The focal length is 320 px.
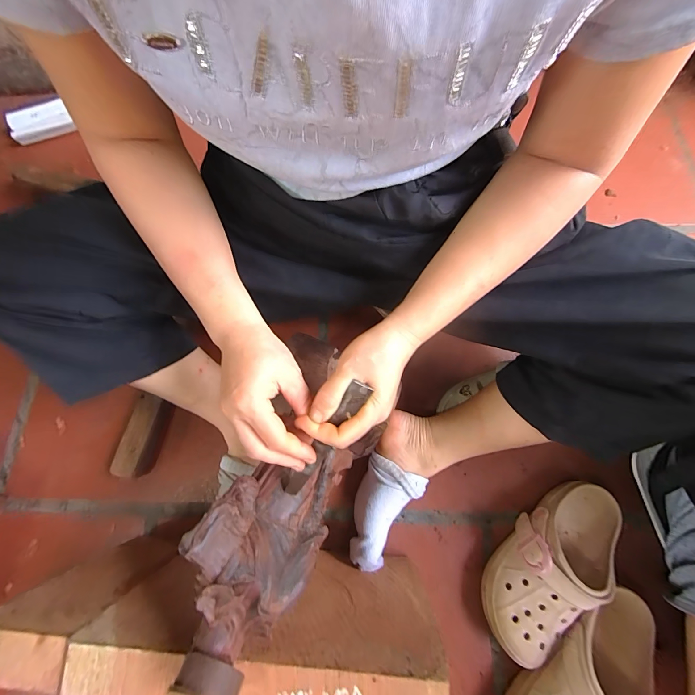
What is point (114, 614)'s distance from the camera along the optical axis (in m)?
0.307

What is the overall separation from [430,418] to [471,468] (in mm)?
127

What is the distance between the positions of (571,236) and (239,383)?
1.206 feet

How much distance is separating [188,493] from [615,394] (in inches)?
22.93

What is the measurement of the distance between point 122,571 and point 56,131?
0.934m

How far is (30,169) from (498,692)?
3.981 ft

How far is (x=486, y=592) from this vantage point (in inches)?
17.38

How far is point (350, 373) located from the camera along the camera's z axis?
0.910 feet

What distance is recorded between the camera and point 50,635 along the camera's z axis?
0.906 ft

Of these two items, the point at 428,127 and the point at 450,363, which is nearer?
the point at 428,127

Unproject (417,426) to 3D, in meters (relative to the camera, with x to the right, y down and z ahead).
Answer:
(0.103, 0.116, 0.471)

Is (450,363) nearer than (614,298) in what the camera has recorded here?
No

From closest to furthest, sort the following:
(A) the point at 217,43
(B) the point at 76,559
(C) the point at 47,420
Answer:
(A) the point at 217,43
(B) the point at 76,559
(C) the point at 47,420

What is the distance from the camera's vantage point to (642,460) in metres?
0.492

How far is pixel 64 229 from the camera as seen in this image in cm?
34.0

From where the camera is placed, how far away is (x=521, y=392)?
1.281ft

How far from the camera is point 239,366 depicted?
0.921 feet

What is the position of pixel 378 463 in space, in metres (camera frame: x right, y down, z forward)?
(0.045, 0.167, 0.466)

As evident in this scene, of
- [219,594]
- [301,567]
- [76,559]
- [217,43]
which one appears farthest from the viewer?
[76,559]

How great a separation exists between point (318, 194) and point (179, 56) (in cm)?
13.5

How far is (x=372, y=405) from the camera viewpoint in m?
0.277

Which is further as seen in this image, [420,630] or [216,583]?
[420,630]

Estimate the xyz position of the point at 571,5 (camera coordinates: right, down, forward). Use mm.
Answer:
(94, -143, 135)
